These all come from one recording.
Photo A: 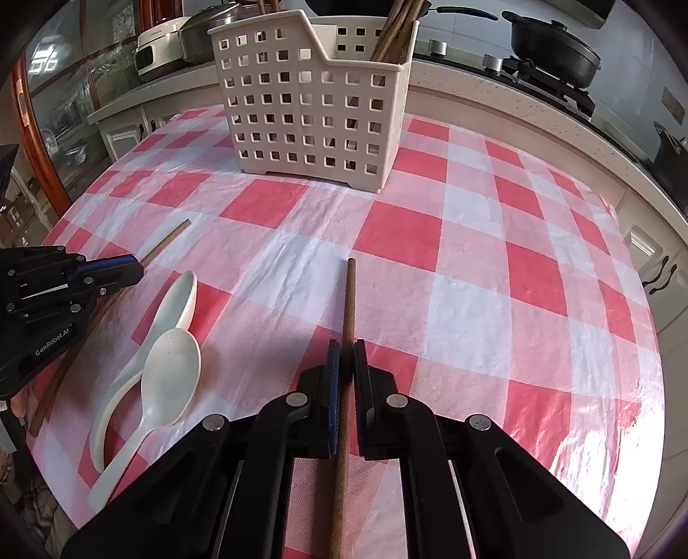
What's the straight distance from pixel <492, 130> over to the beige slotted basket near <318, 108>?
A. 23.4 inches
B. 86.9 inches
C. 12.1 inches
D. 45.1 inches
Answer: C
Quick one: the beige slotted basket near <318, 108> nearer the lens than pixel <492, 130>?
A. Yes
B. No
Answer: A
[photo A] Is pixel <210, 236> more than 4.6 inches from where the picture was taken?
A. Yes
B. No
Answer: A
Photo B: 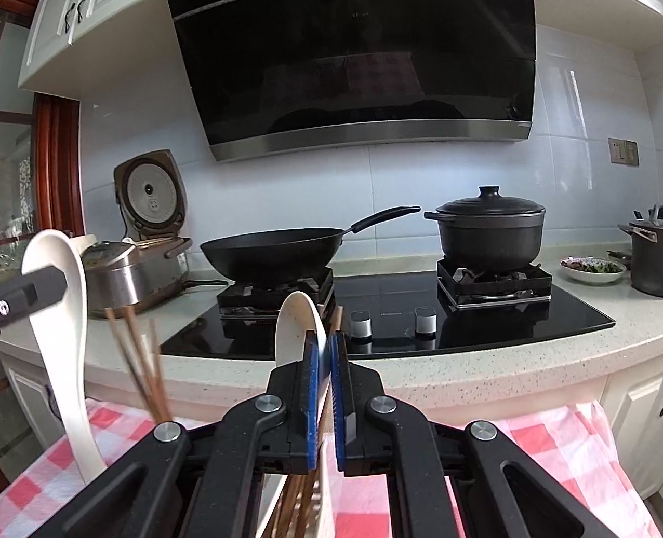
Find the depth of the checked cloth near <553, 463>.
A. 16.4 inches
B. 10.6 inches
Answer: B
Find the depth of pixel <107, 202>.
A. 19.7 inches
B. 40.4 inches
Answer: B
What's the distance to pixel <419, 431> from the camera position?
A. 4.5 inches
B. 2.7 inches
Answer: B
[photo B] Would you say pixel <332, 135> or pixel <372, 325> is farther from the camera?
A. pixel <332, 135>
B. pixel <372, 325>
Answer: A
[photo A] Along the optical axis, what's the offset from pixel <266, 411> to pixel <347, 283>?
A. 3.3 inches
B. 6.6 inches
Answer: A
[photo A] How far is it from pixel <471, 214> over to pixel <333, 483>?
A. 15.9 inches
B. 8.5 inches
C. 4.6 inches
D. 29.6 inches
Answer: B
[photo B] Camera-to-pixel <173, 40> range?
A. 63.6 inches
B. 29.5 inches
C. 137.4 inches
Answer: B
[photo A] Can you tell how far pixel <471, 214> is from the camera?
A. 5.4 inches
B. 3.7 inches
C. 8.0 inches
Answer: C
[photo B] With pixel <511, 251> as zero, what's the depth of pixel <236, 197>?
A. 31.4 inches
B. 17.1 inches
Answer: B
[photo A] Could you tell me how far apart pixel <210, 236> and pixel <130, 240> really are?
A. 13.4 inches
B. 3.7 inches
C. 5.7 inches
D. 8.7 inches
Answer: B
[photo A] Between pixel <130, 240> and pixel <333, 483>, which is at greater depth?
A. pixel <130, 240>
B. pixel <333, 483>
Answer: A
